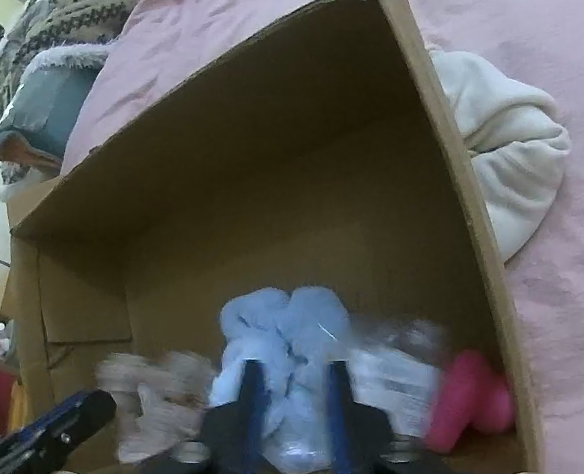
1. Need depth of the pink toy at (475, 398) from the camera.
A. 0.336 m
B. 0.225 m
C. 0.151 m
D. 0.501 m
C.
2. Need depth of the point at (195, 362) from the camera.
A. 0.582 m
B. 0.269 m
B.
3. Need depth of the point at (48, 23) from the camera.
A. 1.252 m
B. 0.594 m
B.
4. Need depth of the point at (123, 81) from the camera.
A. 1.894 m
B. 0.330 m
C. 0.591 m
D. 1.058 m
C.
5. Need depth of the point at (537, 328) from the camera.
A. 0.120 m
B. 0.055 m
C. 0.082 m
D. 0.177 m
D.
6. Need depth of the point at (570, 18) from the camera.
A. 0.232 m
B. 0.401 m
A.
